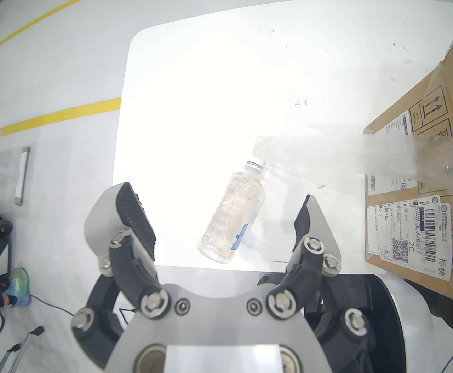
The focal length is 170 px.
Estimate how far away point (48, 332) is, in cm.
101.4
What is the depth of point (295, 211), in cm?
30.2
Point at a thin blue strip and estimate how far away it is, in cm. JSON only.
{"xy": [239, 237], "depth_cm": 26.4}
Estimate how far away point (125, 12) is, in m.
1.286
